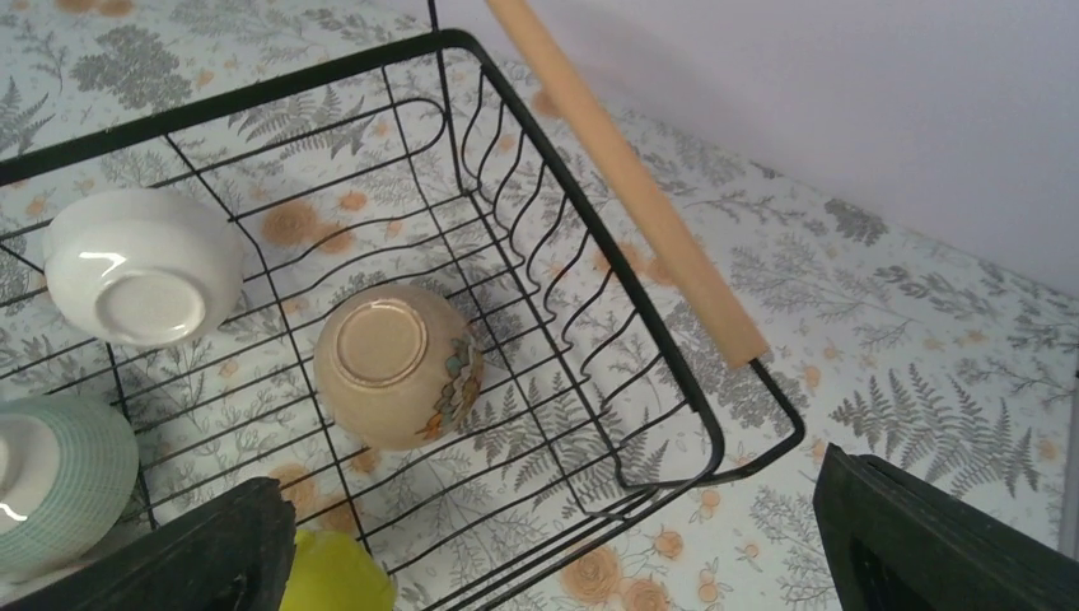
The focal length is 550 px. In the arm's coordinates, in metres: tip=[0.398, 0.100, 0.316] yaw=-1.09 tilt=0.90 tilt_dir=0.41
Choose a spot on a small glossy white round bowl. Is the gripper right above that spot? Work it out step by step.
Small glossy white round bowl: at (144, 248)
Spot straight below the gripper: (517, 557)
Gap right in the image ≈ -0.227 m
Gap up in the image ≈ 0.160 m
Image right, in the arm's axes = (cos(yaw), sin(yaw)) = (cos(-1.09), sin(-1.09)) = (0.462, -0.887)
Image up, in the arm's axes = (-sin(yaw), cos(yaw)) = (0.887, 0.462)
Move = gap right × image right + gap up × image up = -0.227 × (0.462, -0.887) + 0.160 × (0.887, 0.462) = (0.037, 0.275) m
New position = tip + move = (0.398, 0.100) + (0.037, 0.275) = (0.435, 0.375) m
Length of the move = √(0.037² + 0.275²) = 0.277 m
Lined up (within 0.02 m)? 0.277 ≥ 0.02, so no
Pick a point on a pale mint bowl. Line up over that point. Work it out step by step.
Pale mint bowl: at (69, 448)
Spot straight below the gripper: (517, 557)
Gap right in the image ≈ -0.267 m
Gap up in the image ≈ 0.054 m
Image right, in the arm's axes = (cos(yaw), sin(yaw)) = (cos(-1.09), sin(-1.09)) = (0.462, -0.887)
Image up, in the arm's axes = (-sin(yaw), cos(yaw)) = (0.887, 0.462)
Move = gap right × image right + gap up × image up = -0.267 × (0.462, -0.887) + 0.054 × (0.887, 0.462) = (-0.075, 0.262) m
New position = tip + move = (0.398, 0.100) + (-0.075, 0.262) = (0.323, 0.362) m
Length of the move = √((-0.075)² + 0.262²) = 0.273 m
Lined up already (within 0.02 m)? 0.273 ≥ 0.02, so no
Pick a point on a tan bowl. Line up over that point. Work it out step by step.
Tan bowl: at (398, 357)
Spot straight below the gripper: (517, 557)
Gap right in the image ≈ -0.076 m
Gap up in the image ≈ 0.107 m
Image right, in the arm's axes = (cos(yaw), sin(yaw)) = (cos(-1.09), sin(-1.09)) = (0.462, -0.887)
Image up, in the arm's axes = (-sin(yaw), cos(yaw)) = (0.887, 0.462)
Move = gap right × image right + gap up × image up = -0.076 × (0.462, -0.887) + 0.107 × (0.887, 0.462) = (0.060, 0.117) m
New position = tip + move = (0.398, 0.100) + (0.060, 0.117) = (0.458, 0.217) m
Length of the move = √(0.060² + 0.117²) = 0.131 m
Lined up already (within 0.02 m)? 0.131 ≥ 0.02, so no
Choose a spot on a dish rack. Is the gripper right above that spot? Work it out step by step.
Dish rack: at (593, 400)
Spot straight below the gripper: (517, 557)
Gap right in the image ≈ 0.055 m
Gap up in the image ≈ 0.110 m
Image right, in the arm's axes = (cos(yaw), sin(yaw)) = (cos(-1.09), sin(-1.09)) = (0.462, -0.887)
Image up, in the arm's axes = (-sin(yaw), cos(yaw)) = (0.887, 0.462)
Move = gap right × image right + gap up × image up = 0.055 × (0.462, -0.887) + 0.110 × (0.887, 0.462) = (0.123, 0.002) m
New position = tip + move = (0.398, 0.100) + (0.123, 0.002) = (0.521, 0.102) m
Length of the move = √(0.123² + 0.002²) = 0.123 m
Lined up (within 0.02 m)? 0.123 ≥ 0.02, so no
